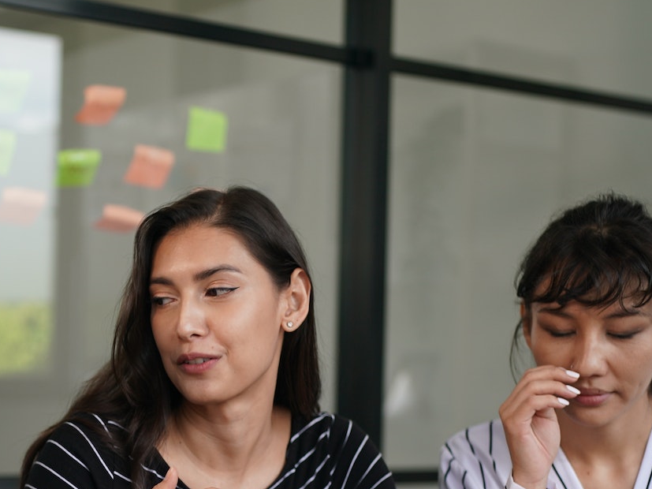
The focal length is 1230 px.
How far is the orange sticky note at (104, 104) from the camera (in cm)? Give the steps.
Edge pixels: (77, 121), (125, 89)
True span: about 13.9 cm
Span in pixels = sqrt((125 - 77)^2 + (121 - 89)^2) = 58 px
Depth = focal length * true span / span in pixels = 1230 * 13.9 / 58 = 294.8 cm
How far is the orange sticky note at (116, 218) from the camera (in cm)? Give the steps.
Edge pixels: (101, 214), (141, 222)
True span: about 10.0 cm
Span in pixels = sqrt((141 - 101)^2 + (222 - 214)^2) = 41 px
Depth = focal length * true span / span in pixels = 1230 * 10.0 / 41 = 300.0 cm
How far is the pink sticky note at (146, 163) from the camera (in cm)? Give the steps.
Edge pixels: (156, 146), (143, 186)
True span: about 10.5 cm
Span in pixels = sqrt((156 - 143)^2 + (186 - 146)^2) = 42 px
Depth = focal length * true span / span in pixels = 1230 * 10.5 / 42 = 307.5 cm
